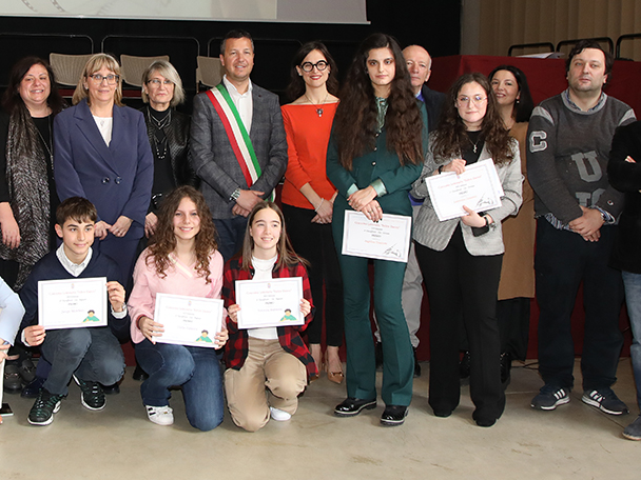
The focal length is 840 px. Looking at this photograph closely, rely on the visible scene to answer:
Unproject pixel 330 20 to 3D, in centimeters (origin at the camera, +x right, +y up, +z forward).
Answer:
(9, 211, 804)

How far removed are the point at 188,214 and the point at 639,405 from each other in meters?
1.93

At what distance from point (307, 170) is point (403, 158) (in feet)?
1.75

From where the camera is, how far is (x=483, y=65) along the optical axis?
467 centimetres

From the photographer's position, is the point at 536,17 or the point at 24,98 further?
the point at 536,17

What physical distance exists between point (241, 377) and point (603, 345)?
155 cm

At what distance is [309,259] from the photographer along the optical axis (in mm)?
3728

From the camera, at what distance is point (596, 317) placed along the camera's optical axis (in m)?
3.79

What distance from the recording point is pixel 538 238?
376 centimetres

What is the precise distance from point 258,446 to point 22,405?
104 cm

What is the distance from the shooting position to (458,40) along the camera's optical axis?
29.6 ft

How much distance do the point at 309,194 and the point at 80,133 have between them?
101 cm

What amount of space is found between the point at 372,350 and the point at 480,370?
1.36 ft

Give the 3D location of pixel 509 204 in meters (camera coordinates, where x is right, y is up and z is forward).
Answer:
(0.72, 0.14, 3.40)

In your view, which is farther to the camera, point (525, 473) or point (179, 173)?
point (179, 173)

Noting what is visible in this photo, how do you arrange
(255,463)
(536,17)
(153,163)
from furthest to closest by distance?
1. (536,17)
2. (153,163)
3. (255,463)

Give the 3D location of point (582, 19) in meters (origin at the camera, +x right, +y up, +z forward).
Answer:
(2.14, 1.84, 7.26)

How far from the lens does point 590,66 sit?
3523mm

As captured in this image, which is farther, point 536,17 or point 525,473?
point 536,17

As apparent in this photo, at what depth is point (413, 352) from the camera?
12.5 ft

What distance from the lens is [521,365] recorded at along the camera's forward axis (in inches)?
174

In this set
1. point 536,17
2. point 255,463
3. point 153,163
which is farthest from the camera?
point 536,17

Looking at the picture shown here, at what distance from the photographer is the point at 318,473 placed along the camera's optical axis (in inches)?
116
